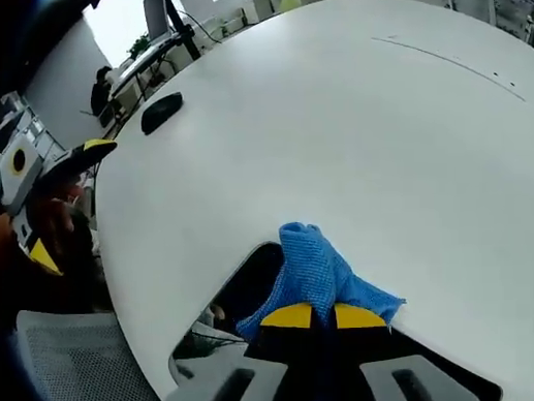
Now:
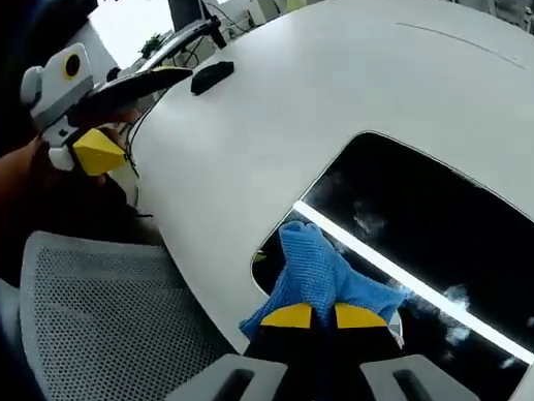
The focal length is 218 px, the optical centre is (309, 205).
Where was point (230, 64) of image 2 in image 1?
[179, 97]
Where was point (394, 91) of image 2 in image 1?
[331, 159]
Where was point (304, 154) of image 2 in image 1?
[209, 255]
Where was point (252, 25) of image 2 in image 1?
[245, 24]
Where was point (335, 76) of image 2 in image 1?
[268, 129]
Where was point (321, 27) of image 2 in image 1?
[285, 43]
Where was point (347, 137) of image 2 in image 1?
[253, 240]
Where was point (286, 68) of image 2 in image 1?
[225, 110]
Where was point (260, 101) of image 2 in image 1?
[189, 162]
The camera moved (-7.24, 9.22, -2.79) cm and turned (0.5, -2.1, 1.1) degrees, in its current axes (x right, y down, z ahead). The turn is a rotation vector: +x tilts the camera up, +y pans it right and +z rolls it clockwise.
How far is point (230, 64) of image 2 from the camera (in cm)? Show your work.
In image 1: (179, 97)
Lens distortion: too large to triangulate
Depth by eye ≈ 34.9 cm
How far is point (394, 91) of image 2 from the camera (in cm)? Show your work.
In image 1: (331, 159)
Lens distortion: too large to triangulate
Depth by eye ≈ 21.2 cm
